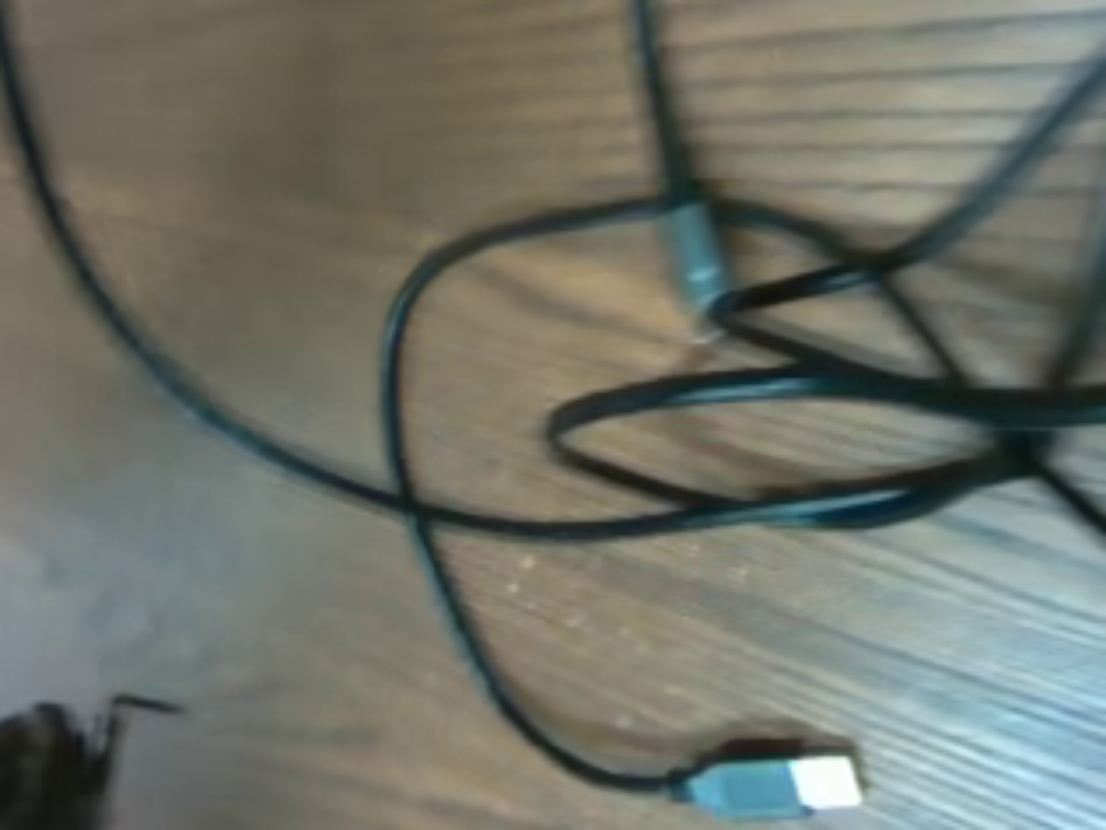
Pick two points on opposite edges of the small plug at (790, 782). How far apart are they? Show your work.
True size ≈ 4.5 cm
Opposite edges: (680, 782), (859, 782)
Apparent size = 859 − 680 = 179 px
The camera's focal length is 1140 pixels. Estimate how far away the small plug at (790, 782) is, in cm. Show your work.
Depth = focal length × true size / apparent size = 1140 × 4.5 / 179 = 28.7 cm
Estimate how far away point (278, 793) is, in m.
0.398
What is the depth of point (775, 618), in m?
0.264
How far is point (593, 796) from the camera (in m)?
0.311
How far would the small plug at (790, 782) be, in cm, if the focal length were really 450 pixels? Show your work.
Depth = focal length × true size / apparent size = 450 × 4.5 / 179 = 11.3 cm
